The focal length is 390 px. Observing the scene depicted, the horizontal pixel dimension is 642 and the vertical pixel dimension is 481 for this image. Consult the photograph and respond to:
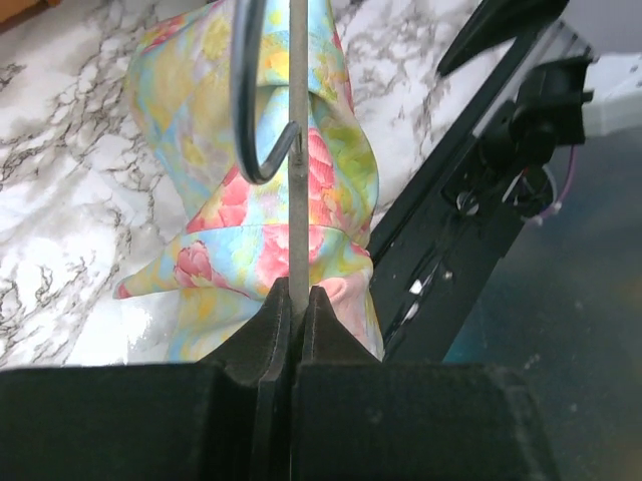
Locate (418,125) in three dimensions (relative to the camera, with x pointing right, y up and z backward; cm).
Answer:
(12.2, 15.4, -50.4)

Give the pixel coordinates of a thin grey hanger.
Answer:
(298, 150)

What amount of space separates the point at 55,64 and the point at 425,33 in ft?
1.502

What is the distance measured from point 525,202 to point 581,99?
174mm

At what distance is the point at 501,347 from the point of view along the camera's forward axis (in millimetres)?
456

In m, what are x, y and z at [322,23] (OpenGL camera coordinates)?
(-0.001, 0.107, -0.188)

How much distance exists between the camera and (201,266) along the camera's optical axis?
18.8cm

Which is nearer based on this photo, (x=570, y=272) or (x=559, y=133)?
(x=559, y=133)

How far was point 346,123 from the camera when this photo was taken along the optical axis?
197 mm

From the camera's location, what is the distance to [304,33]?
0.131 m

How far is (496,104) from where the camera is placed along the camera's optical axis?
0.554 m

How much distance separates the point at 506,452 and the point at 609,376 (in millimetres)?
595

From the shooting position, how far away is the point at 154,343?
357 mm

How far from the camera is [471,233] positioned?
0.484 meters

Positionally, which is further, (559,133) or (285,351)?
(559,133)

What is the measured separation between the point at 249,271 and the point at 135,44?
1.245 feet

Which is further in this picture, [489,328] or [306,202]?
[489,328]

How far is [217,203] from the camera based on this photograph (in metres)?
0.186
